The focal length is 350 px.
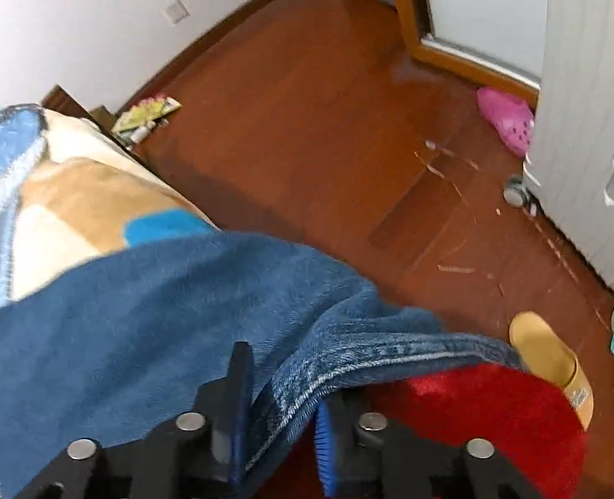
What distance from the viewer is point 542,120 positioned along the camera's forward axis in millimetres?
430

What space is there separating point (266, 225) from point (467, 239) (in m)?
0.46

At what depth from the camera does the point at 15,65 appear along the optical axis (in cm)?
86.0

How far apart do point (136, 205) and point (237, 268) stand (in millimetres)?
110

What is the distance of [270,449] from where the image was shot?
0.09 metres

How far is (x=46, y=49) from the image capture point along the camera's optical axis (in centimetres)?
92.3

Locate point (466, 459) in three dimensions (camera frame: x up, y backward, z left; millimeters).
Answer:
(-45, -62, -36)

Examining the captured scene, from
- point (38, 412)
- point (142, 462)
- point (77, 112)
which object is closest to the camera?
point (142, 462)

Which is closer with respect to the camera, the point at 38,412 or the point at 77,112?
the point at 38,412

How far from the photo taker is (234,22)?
1407 mm

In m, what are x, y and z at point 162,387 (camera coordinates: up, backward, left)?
(-0.060, -0.137, 0.063)

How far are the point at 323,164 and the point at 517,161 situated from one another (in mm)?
474

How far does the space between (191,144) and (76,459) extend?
1160 mm

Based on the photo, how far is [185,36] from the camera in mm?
1322

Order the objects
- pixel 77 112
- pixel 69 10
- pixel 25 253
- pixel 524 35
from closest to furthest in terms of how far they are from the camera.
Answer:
pixel 25 253 < pixel 524 35 < pixel 77 112 < pixel 69 10

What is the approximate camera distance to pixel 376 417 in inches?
3.05

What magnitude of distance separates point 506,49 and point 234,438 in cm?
92.0

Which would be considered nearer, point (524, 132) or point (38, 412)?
point (38, 412)

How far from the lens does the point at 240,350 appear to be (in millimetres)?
108

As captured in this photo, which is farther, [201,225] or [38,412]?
[201,225]

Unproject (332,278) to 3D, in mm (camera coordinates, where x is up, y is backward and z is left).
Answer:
(-15, -181, -13)

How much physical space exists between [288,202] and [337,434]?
791 mm

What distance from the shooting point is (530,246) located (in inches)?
23.66
